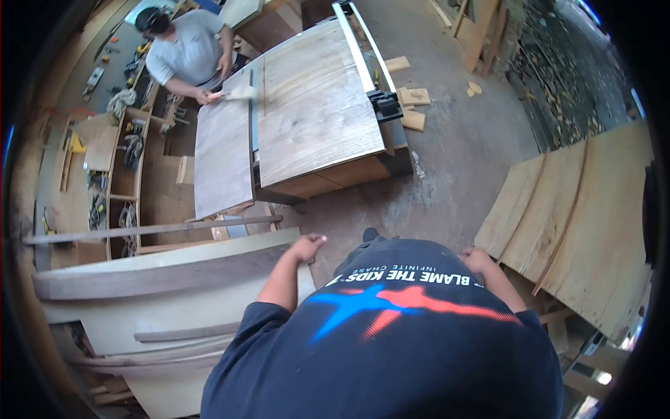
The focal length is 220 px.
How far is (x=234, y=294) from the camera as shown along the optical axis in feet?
4.118

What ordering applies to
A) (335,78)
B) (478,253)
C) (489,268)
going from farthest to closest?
(335,78) > (478,253) > (489,268)

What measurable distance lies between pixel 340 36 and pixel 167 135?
2135mm

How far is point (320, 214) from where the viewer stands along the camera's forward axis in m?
1.632

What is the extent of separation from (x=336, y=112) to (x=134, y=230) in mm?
1704

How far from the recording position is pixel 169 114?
5.049ft

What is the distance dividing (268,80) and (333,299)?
86.0 cm

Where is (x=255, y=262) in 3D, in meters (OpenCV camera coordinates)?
(-0.482, 0.299, 1.322)

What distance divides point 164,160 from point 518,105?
3.017 m

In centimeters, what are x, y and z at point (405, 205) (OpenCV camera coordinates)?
(49.8, -7.5, 136.4)

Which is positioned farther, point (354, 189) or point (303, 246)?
point (354, 189)

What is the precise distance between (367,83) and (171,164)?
6.373 ft

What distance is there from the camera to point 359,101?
22.98 inches

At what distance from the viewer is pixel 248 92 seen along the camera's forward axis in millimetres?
680

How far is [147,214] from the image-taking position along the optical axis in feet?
4.527

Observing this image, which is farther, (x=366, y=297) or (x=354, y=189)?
(x=354, y=189)

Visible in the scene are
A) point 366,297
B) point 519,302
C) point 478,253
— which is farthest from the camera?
point 478,253

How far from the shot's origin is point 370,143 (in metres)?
0.564

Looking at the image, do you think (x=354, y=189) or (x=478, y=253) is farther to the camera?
(x=354, y=189)

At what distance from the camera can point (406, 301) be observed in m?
0.236

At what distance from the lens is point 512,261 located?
639mm

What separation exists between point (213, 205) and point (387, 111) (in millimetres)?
777

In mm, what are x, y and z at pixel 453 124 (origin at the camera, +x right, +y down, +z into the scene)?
(844, -628, 1202)
